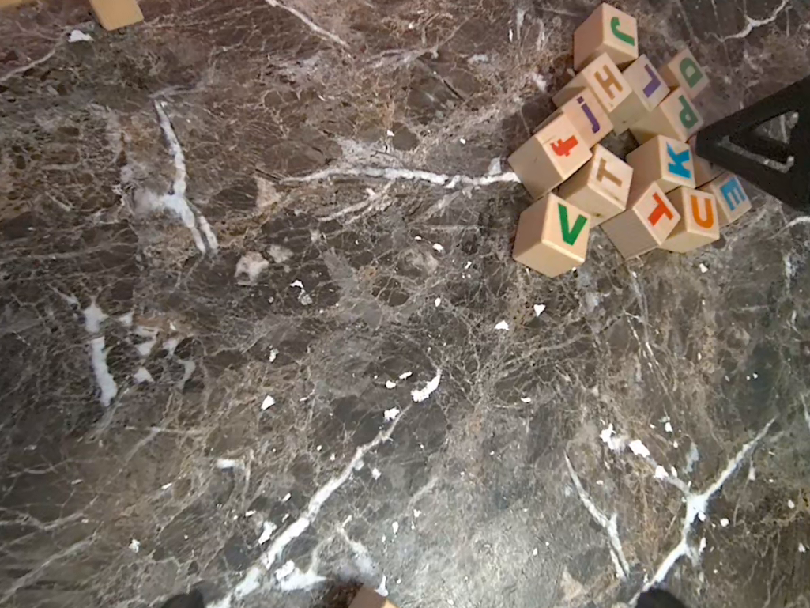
A gripper closing on the light-wood letter block at pixel (554, 230) needs an opening of about 4.0 cm.
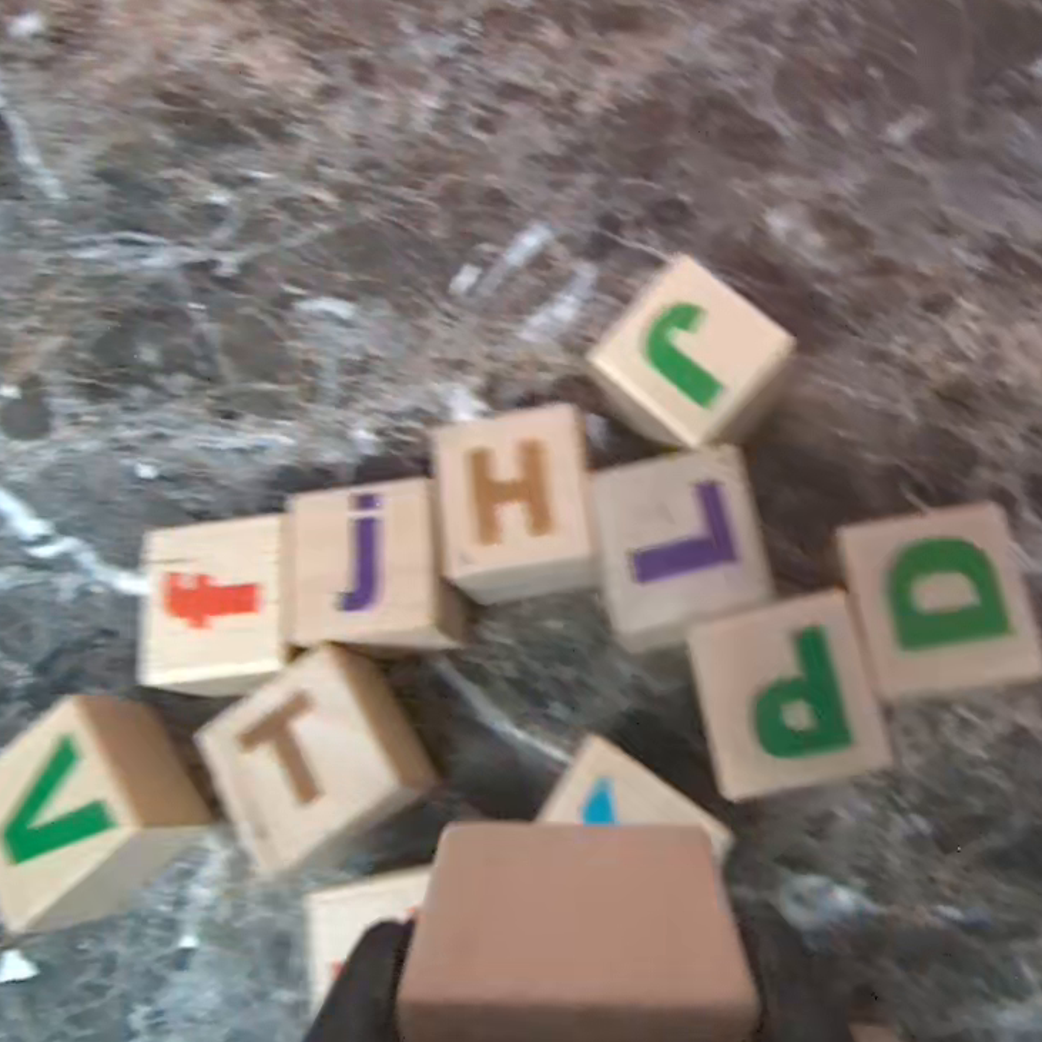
A gripper closing on the green letter at pixel (940, 556) needs an opening of about 2.0 cm.
